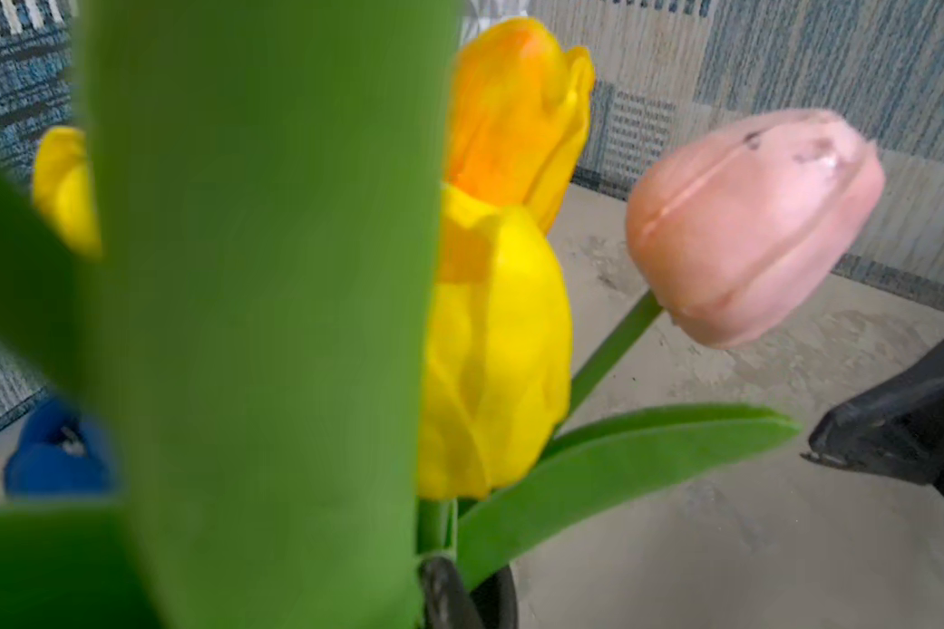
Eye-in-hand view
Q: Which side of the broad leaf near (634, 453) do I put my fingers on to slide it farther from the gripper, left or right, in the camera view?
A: left
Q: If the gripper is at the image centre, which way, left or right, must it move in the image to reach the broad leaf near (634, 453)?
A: right
